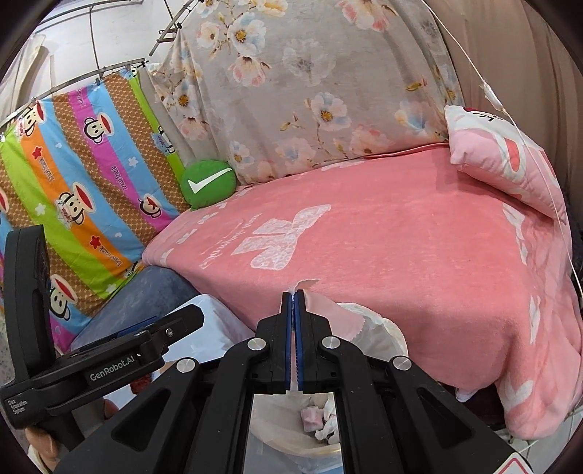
Query: Depth of point x=356, y=184 from the viewer? A rough figure will do.
Result: approx. 68 cm
Query: the depth at point x=441, y=290? A rough figure will do.
Result: approx. 27 cm
Query: Measured from the camera, is point x=417, y=287 farther than point x=341, y=296?
Result: nope
Query: What's the range from the camera to point x=226, y=113? A rough figure will do.
Result: approx. 98 cm
Query: Is point x=200, y=280 or is point x=270, y=141 the farther one from the camera?
Result: point x=270, y=141
